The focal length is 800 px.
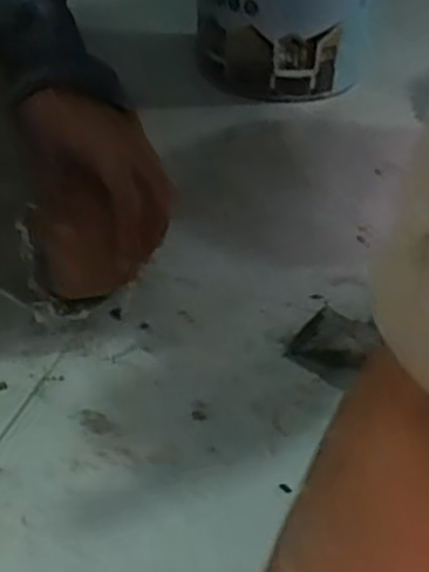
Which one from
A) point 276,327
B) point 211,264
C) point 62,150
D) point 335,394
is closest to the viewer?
point 62,150

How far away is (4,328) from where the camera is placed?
2.581ft

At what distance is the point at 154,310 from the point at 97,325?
0.06 m

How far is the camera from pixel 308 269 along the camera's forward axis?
34.46 inches

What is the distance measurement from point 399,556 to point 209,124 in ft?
2.83

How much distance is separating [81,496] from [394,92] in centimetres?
88.7

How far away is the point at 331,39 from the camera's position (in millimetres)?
1160

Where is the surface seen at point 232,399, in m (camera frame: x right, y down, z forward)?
(0.017, 0.102, 0.723)

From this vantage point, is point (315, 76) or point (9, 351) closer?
point (9, 351)

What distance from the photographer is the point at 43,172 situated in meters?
0.59

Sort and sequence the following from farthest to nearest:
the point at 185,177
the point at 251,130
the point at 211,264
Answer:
the point at 251,130
the point at 185,177
the point at 211,264

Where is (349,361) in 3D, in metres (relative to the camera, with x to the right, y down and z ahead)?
(0.128, 0.071, 0.749)

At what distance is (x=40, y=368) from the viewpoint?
29.51 inches

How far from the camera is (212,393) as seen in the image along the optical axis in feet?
2.40

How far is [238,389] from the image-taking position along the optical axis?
2.404 feet

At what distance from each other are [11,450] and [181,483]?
5.67 inches

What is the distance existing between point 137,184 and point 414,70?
32.37 inches

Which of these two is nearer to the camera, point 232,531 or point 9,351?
point 232,531

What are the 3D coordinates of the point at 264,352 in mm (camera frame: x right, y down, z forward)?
(49, 64, 775)

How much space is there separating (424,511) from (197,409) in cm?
39.9

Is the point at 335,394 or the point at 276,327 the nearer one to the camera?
the point at 335,394

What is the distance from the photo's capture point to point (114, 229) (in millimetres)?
607

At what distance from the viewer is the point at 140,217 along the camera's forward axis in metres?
0.61
